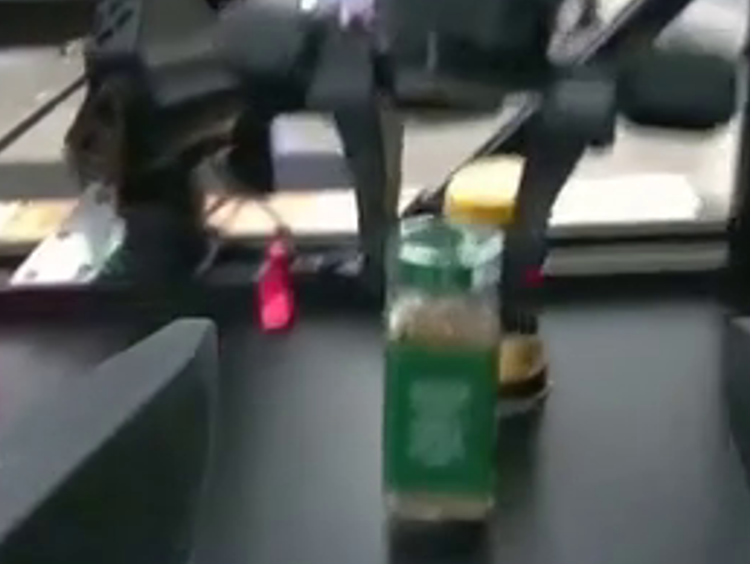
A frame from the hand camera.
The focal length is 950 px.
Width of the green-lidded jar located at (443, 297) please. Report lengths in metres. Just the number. 0.039
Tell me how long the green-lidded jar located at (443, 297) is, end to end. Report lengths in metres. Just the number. 0.117
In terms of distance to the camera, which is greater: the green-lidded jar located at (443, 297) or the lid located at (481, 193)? lid
